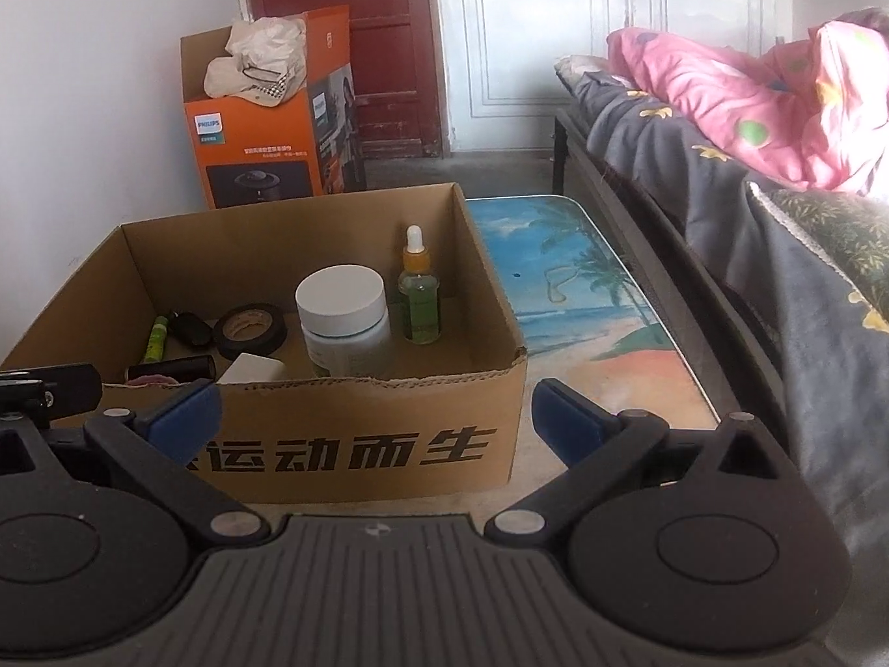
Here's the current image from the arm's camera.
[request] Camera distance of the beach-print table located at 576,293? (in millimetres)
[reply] About 421 millimetres
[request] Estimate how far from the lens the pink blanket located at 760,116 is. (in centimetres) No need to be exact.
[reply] About 54 centimetres
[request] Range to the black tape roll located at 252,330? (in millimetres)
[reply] About 403 millimetres
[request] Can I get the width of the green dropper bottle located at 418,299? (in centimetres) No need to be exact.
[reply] About 3 centimetres
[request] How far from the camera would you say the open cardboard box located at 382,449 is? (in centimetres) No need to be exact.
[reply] About 23 centimetres
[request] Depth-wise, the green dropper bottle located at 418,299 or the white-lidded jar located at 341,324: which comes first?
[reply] The white-lidded jar
